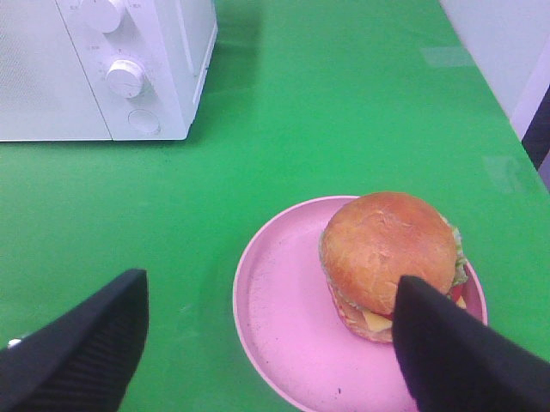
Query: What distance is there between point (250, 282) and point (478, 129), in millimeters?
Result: 355 mm
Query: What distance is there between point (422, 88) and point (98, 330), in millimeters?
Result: 602 mm
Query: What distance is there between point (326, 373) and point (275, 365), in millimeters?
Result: 41 mm
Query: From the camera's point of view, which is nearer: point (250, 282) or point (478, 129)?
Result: point (250, 282)
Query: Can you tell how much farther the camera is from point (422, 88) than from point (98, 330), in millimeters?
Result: 526 mm
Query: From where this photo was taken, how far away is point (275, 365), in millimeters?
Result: 342 mm
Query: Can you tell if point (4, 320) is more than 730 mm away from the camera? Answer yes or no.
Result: no
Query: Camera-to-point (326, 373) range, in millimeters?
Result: 337 mm
